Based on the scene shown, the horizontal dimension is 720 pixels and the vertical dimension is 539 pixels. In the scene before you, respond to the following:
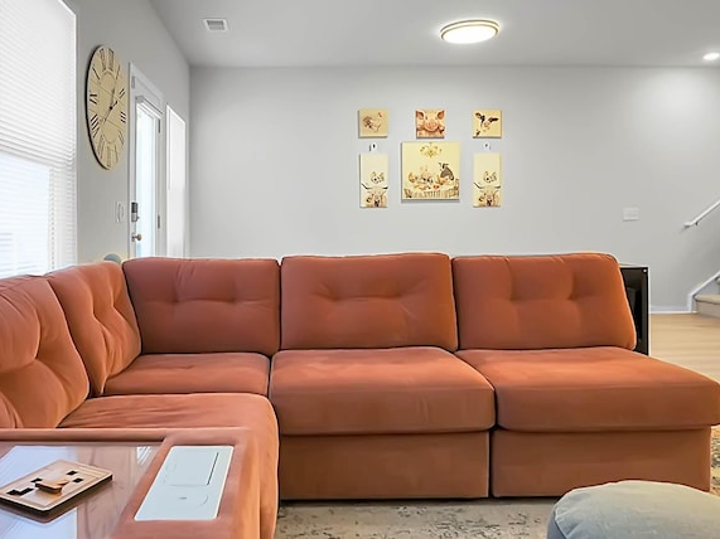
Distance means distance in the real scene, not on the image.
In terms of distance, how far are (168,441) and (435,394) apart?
1230 mm

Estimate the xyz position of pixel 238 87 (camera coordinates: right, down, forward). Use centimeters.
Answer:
(-121, -181, 640)

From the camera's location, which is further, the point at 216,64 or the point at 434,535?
the point at 216,64

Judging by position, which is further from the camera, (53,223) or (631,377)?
(53,223)

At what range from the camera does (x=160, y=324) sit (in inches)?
109

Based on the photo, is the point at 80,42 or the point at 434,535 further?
the point at 80,42

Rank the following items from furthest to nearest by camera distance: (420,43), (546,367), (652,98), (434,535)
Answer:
(652,98)
(420,43)
(546,367)
(434,535)

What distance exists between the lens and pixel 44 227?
2884 mm

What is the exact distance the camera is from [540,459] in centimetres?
228

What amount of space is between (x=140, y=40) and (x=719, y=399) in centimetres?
395

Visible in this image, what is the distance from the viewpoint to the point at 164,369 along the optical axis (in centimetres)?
242

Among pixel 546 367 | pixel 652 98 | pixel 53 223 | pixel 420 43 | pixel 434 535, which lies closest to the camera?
pixel 434 535

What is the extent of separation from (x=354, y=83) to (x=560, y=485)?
4.98 m

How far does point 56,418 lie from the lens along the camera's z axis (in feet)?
5.63

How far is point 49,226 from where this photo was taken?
116 inches

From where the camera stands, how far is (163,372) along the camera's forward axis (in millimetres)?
2375

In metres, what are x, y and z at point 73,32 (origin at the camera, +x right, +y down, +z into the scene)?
(-1.39, -1.16, 3.12)

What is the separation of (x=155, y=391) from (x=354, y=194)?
4.55 m

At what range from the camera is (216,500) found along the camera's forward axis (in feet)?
3.06

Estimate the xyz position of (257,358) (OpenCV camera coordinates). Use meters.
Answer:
(-0.42, 0.37, 2.66)

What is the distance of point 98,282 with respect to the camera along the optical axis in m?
2.41

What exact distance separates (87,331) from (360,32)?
3987mm

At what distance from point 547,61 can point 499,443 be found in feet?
16.6
